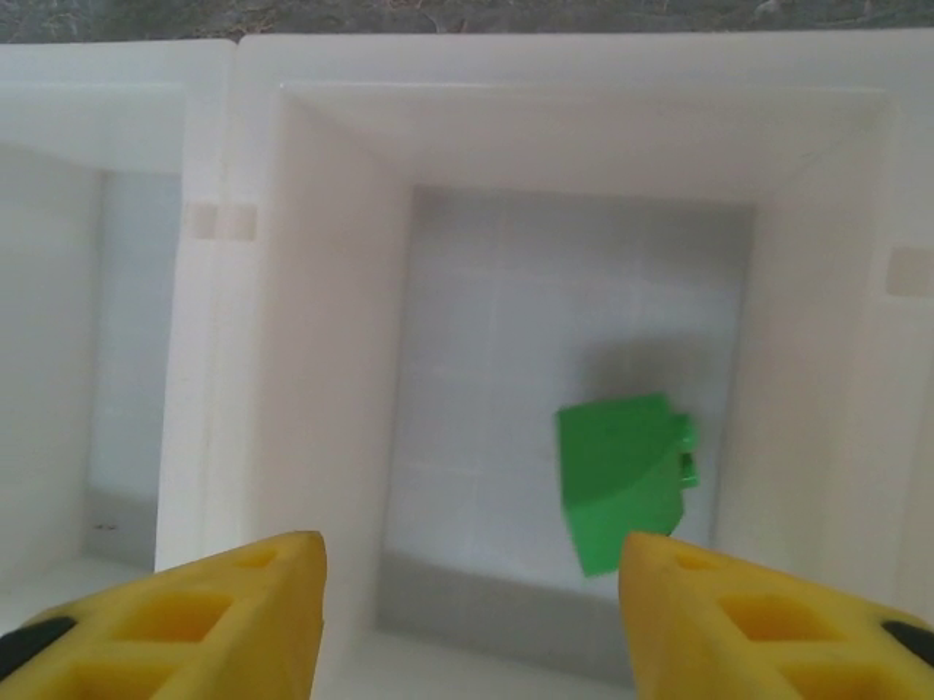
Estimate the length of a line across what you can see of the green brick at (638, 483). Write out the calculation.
True span ≈ 3.6 cm
Edges: (560, 493), (696, 476)
Apparent span = √((696 - 560)² + (493 - 476)²) = 137 px
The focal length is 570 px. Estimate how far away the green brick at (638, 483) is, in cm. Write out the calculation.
Depth = focal length × true span / apparent span = 570 × 3.6 / 137 = 15.0 cm
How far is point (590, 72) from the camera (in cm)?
9.3
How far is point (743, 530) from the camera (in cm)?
14.7
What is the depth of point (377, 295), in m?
0.16
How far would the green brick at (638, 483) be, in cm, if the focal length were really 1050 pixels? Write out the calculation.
Depth = focal length × true span / apparent span = 1050 × 3.6 / 137 = 27.6 cm
